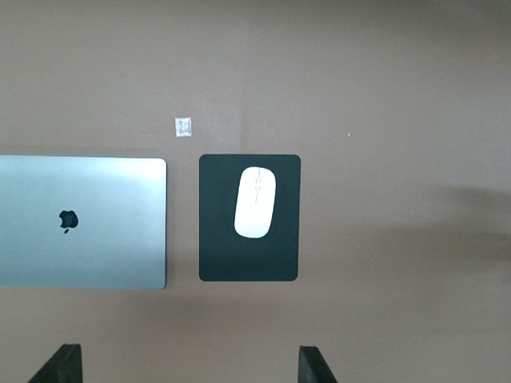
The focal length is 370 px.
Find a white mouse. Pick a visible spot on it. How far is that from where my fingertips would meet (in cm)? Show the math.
Where the fingertips would meet: pixel (191, 354), depth ≈ 16.4 cm
White mouse: pixel (256, 202), depth ≈ 59.3 cm
Ahead = object depth - fingertip depth = 59.3 - 16.4 = 42.9 cm
Right of the fingertips ≈ 7.8 cm
Down from the fingertips ≈ -8.3 cm
Total distance = √(ahead² + right² + down²) = √(42.9² + 7.8² + (-8.3)²) = 44.4 cm
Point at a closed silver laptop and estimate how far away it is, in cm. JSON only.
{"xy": [70, 222], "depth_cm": 58.2}
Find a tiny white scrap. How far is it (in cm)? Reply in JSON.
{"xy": [184, 126], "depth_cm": 57.9}
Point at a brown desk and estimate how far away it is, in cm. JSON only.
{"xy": [382, 69], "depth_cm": 57.6}
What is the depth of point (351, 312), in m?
0.617
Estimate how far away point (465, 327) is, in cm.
62.4
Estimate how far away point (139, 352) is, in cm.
61.7
